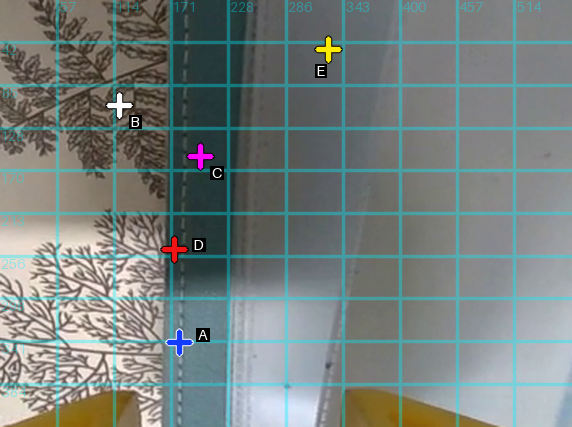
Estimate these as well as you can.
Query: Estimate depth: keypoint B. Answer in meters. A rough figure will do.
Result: Around 0.12 m.
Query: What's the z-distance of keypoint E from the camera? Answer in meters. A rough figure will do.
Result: Around 0.10 m.
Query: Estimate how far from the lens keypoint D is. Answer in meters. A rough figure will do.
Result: Around 0.12 m.
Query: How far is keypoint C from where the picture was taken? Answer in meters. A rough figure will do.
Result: Around 0.11 m.
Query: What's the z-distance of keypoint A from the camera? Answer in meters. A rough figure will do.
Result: Around 0.12 m.
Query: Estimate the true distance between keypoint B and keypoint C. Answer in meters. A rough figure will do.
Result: Around 0.02 m.
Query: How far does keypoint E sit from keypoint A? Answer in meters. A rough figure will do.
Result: Around 0.06 m.
